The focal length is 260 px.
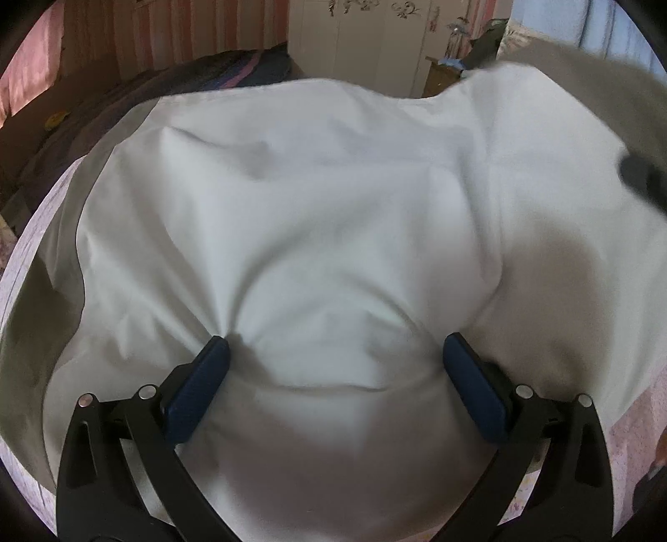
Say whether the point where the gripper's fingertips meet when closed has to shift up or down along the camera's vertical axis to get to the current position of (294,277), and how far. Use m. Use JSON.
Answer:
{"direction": "up", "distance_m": 0.030}

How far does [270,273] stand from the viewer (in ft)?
0.372

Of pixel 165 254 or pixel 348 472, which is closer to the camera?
pixel 348 472

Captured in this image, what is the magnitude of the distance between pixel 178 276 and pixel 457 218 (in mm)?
149

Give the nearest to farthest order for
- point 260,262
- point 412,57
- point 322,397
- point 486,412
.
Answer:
point 486,412 → point 322,397 → point 260,262 → point 412,57

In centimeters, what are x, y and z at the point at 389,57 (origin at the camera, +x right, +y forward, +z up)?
(52.4, 176.4, 194.9)

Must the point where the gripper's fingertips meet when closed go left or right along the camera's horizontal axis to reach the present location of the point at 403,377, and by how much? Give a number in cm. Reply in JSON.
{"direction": "right", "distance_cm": 3.0}

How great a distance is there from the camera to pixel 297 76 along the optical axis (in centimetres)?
190.0

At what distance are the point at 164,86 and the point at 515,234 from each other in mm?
1944

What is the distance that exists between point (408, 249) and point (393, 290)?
22mm

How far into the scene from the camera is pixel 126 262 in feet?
0.323

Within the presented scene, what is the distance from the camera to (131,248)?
10.4 cm

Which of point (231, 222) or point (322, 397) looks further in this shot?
point (231, 222)

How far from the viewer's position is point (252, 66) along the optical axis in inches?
52.09

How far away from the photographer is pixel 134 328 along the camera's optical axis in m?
0.091

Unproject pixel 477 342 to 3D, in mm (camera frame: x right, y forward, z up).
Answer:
(69, 105, -36)

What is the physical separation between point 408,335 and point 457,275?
1.60 inches

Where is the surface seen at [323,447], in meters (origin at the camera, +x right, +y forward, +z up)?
(-0.004, 0.082, -0.070)

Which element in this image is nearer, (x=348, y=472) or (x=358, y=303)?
(x=348, y=472)

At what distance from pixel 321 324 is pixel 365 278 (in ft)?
0.092

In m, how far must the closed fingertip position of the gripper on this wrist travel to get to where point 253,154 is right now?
0.114

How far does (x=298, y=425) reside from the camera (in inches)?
3.39

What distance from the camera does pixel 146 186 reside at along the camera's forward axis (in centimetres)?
12.7

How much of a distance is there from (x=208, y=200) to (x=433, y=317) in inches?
5.06

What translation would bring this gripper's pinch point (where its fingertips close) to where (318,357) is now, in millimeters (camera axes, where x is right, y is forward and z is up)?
(-6, -29, -3)

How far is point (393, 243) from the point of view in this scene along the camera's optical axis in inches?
4.77

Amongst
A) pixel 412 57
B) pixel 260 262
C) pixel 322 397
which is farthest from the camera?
pixel 412 57
